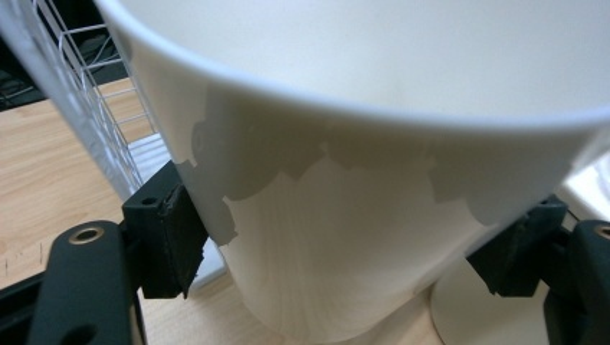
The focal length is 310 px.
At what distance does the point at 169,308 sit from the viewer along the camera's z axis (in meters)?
0.20

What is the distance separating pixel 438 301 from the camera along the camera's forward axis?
18.5 centimetres

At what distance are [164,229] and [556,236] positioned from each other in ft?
0.30

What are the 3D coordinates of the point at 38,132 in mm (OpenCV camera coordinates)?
(-260, -39, 302)

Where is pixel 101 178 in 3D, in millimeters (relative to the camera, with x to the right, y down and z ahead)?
(-174, 5, 264)

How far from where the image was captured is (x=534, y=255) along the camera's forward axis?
0.08 m

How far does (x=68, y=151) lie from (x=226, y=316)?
22.3cm

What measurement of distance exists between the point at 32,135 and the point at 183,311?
0.815ft

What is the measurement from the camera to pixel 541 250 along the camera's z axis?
0.248 feet

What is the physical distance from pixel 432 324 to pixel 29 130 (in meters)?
0.39

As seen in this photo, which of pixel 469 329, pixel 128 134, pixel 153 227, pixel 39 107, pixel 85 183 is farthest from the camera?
pixel 39 107

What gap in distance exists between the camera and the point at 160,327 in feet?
0.61

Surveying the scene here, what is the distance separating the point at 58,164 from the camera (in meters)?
0.28

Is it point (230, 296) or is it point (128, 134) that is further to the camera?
point (128, 134)

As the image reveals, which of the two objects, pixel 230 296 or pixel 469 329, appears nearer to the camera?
pixel 469 329

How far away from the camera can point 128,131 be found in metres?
0.31

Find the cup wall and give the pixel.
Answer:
[346, 237]

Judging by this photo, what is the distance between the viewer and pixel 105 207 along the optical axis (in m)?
0.24
